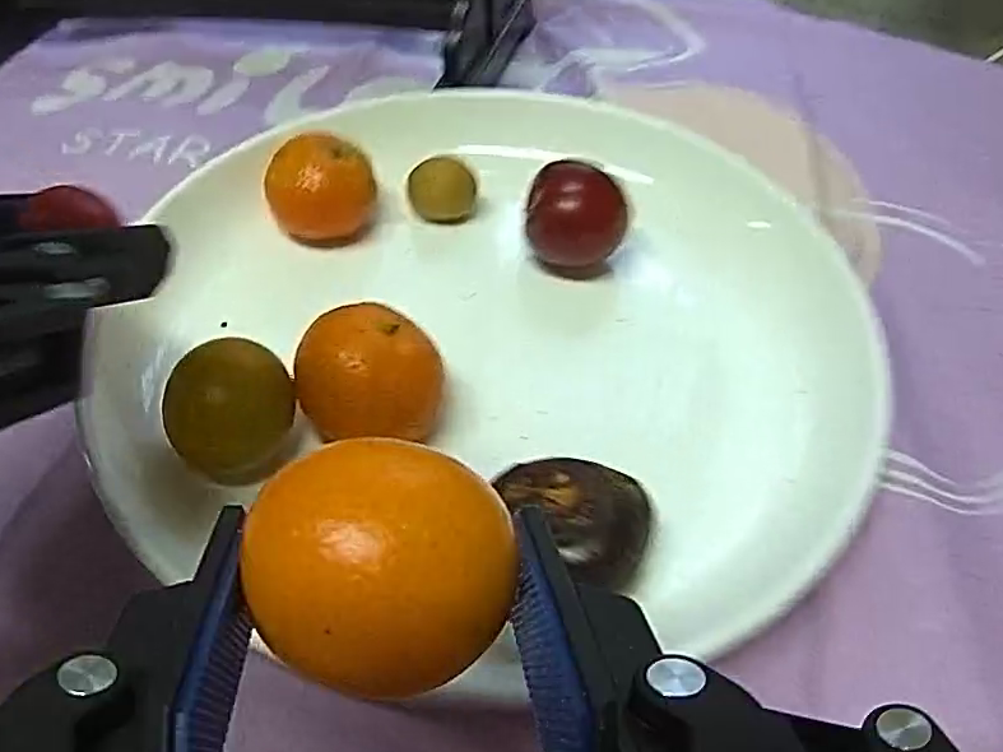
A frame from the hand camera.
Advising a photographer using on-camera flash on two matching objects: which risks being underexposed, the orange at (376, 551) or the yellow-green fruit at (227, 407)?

The yellow-green fruit

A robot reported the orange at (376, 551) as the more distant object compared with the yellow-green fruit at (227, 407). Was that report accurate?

No

